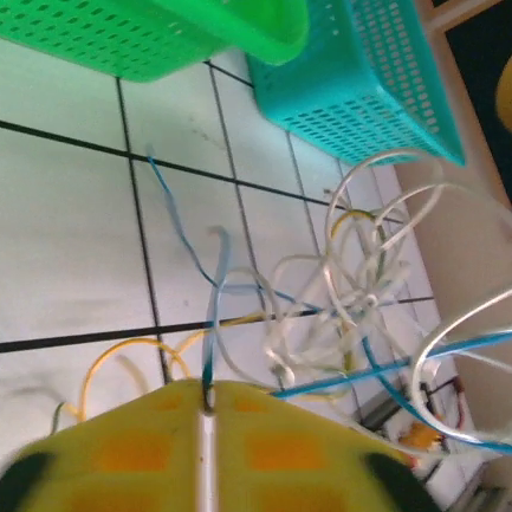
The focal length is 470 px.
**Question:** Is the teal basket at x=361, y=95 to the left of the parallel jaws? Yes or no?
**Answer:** no

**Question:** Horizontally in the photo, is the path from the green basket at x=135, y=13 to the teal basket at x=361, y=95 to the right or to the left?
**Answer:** right

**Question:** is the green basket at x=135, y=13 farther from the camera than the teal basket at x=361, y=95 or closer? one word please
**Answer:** closer

